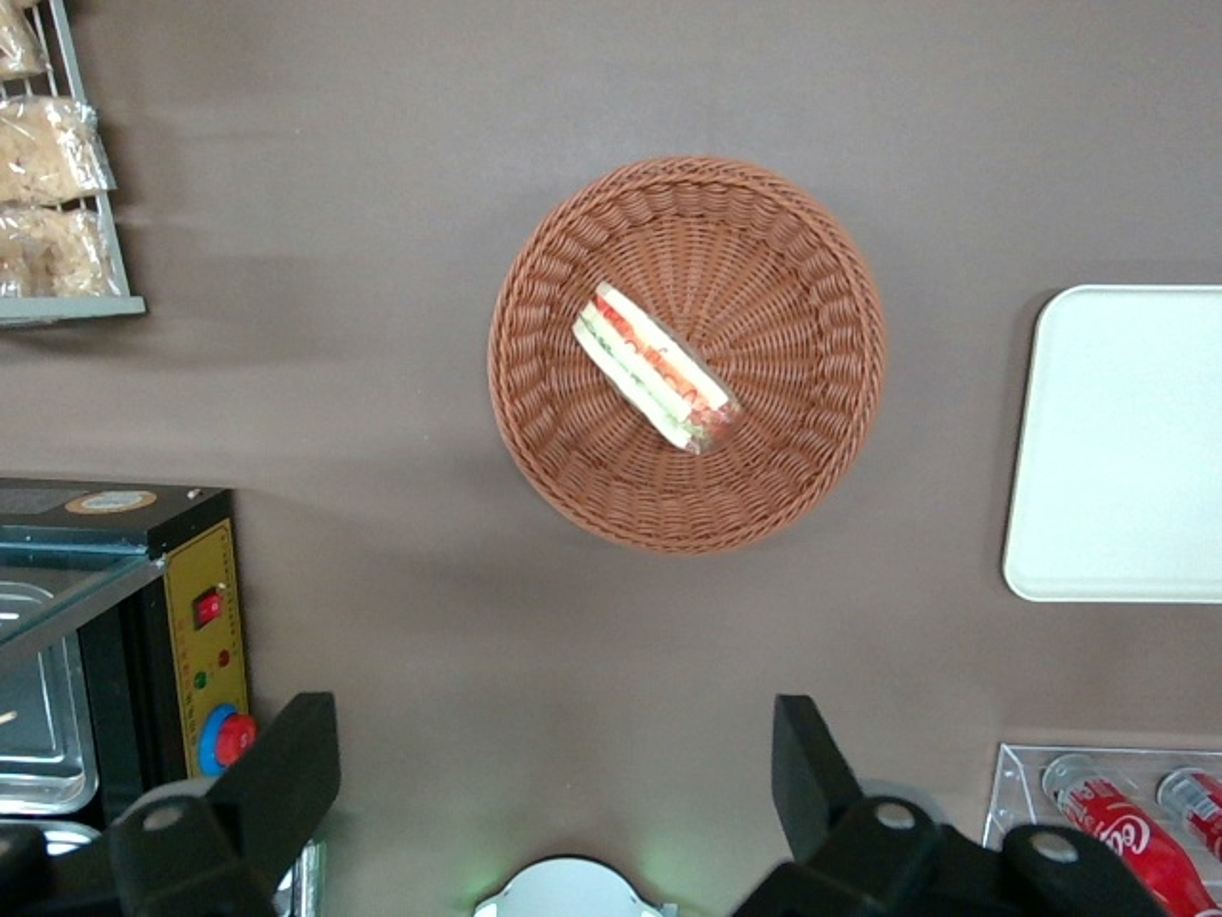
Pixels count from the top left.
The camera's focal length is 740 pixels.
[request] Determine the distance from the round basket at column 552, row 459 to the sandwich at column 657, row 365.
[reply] ~13.0cm
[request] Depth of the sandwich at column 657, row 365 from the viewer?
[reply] Its depth is about 50.8cm.
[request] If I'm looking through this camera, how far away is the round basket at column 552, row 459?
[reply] I'd say 58.9cm.
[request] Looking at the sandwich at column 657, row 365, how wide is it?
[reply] Probably around 5.2cm.
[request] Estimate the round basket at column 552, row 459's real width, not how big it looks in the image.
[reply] Somewhere near 29.1cm.
